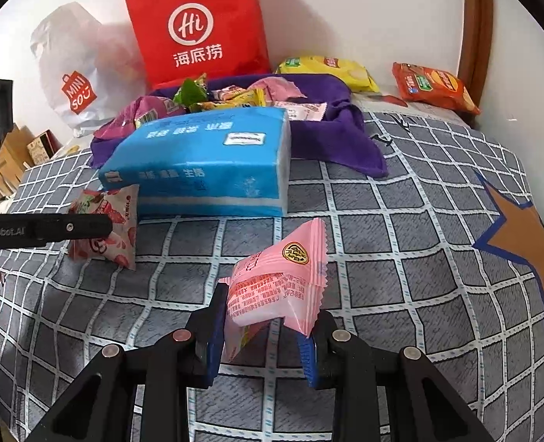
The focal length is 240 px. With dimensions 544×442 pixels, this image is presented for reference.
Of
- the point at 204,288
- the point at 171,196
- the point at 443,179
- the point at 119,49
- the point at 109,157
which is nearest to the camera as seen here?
the point at 204,288

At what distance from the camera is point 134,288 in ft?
0.485

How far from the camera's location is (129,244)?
0.517ft

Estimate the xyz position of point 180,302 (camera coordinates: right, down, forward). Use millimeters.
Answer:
(-58, 52, 139)

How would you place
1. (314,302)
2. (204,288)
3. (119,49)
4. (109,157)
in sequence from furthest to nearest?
(119,49) > (109,157) > (204,288) > (314,302)

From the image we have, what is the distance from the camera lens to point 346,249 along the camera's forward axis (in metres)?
0.158

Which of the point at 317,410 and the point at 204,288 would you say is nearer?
the point at 317,410

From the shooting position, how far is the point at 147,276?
154mm

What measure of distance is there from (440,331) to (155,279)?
191 millimetres

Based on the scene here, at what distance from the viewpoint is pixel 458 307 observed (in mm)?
111

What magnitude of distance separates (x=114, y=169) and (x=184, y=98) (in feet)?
0.642

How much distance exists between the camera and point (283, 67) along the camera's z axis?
1.166ft

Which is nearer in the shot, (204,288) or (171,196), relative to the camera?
(204,288)

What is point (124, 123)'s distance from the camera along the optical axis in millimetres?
240

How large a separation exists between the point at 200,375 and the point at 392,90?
0.531m

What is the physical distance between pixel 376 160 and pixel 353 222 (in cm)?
7.8

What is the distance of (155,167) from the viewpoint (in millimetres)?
152

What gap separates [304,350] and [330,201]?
0.430 ft

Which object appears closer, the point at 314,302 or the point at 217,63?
the point at 314,302

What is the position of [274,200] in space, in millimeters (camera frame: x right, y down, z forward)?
(2, -14, 163)

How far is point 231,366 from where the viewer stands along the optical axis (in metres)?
0.106

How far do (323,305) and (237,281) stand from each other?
64 mm

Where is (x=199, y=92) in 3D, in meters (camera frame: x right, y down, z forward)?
(-0.100, -0.183, 0.290)
